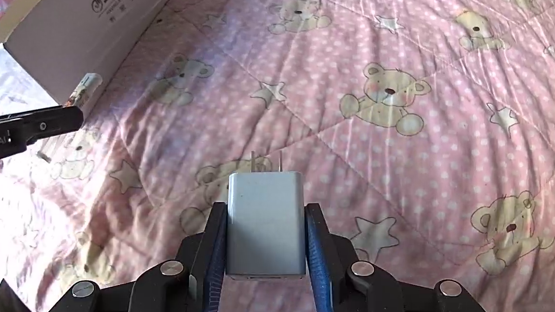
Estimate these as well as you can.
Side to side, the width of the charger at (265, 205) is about 2.8 centimeters.
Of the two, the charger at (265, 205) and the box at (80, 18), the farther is the box.
